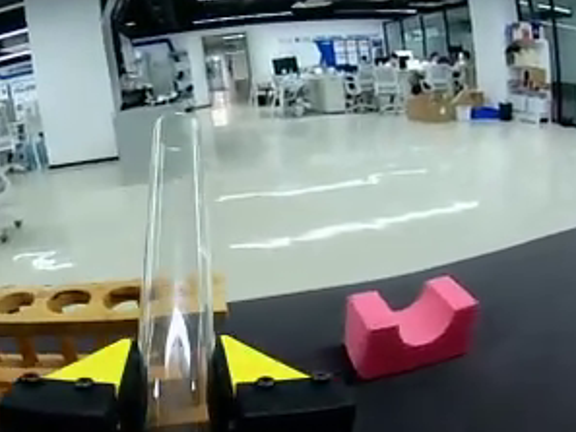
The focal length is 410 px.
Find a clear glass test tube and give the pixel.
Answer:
(175, 266)

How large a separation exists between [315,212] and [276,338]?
2622 mm

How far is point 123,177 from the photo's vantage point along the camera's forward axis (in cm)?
398.2

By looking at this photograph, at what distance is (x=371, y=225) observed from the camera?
264.7cm

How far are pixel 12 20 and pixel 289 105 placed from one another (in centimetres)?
420.4

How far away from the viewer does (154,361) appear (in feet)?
0.328

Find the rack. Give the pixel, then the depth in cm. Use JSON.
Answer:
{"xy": [10, 334], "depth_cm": 15.4}

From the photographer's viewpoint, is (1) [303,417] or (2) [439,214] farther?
(2) [439,214]

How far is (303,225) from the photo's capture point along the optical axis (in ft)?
8.878

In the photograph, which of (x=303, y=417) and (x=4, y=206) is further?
(x=4, y=206)

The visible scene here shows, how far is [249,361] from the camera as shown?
0.316 ft

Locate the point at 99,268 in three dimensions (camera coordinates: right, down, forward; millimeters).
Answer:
(-1053, 310, 2141)

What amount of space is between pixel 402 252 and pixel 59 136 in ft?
13.880

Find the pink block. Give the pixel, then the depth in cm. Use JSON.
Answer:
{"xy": [412, 326], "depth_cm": 24.9}

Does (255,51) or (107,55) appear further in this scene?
(255,51)

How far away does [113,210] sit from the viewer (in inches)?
122.54

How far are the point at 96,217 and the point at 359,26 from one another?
4.716 metres

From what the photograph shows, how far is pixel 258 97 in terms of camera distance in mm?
5590

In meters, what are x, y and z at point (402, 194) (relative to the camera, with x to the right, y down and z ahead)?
(0.915, -0.157, 3.170)

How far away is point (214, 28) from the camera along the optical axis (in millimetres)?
5115
